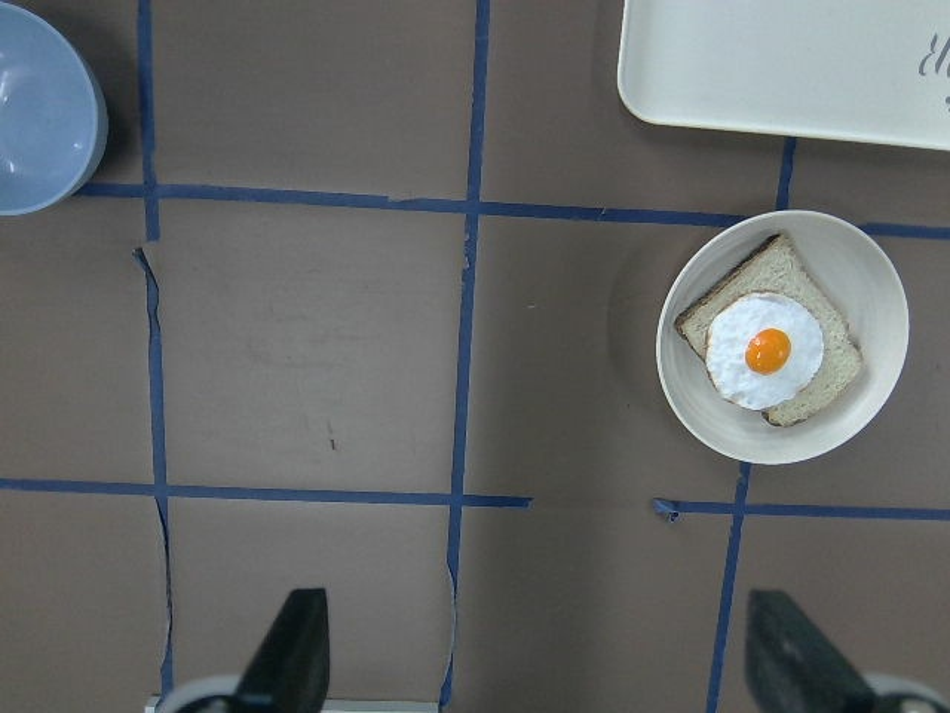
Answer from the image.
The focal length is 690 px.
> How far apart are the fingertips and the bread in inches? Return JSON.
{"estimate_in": 17.4}
